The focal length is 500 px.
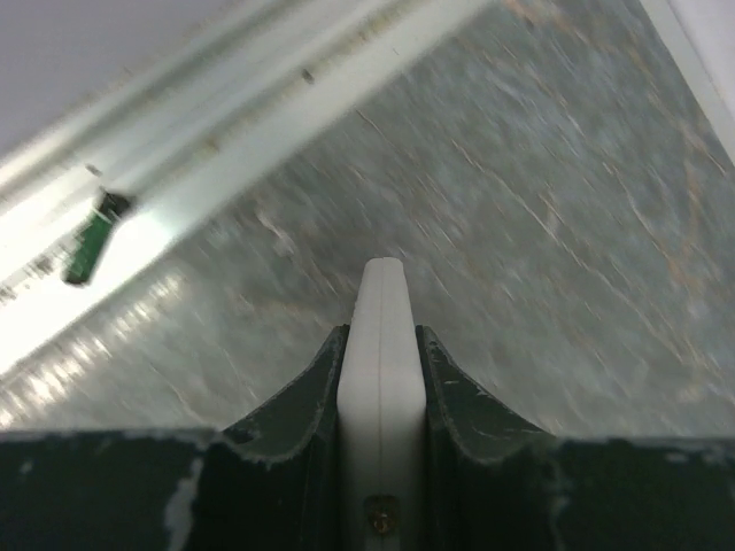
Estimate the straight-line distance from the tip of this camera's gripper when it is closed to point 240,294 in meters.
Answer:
0.091

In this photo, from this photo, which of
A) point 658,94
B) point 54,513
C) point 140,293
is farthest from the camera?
point 658,94

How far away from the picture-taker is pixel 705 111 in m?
0.275

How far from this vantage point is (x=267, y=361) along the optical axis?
0.220m

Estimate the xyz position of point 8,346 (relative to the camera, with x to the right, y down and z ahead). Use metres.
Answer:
(-0.139, 0.027, 0.197)

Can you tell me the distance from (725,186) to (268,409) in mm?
310

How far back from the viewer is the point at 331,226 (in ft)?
0.739

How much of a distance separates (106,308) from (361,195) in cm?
11.6

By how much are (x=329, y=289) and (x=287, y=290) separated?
0.060 ft

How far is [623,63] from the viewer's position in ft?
0.854

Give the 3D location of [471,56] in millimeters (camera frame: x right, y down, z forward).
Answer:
(51, -106, 239)

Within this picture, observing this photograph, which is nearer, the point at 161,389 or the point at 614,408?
the point at 161,389

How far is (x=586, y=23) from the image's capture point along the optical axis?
0.254 meters

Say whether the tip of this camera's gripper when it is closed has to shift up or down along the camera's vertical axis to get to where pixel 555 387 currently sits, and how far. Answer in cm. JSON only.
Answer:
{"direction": "down", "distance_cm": 4.0}

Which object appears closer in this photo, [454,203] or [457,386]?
[457,386]

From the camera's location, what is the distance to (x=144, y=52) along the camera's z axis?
236 millimetres

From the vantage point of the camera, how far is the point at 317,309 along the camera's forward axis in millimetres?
225

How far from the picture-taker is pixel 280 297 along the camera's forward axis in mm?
220

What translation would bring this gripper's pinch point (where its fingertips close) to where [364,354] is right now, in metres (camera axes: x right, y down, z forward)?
(-0.006, -0.003, -0.045)

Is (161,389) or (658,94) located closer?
(161,389)

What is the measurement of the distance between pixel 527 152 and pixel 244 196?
14.1cm

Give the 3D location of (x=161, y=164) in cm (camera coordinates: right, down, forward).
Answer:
(-8.9, -4.8, 21.9)

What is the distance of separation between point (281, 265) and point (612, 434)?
0.202m

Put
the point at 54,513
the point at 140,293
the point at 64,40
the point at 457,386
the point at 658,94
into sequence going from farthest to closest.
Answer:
the point at 658,94 → the point at 64,40 → the point at 140,293 → the point at 457,386 → the point at 54,513

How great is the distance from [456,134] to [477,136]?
0.43 inches

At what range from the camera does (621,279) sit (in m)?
0.264

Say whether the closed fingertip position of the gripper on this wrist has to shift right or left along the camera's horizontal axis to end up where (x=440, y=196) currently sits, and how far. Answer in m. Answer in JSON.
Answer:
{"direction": "right", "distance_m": 0.030}
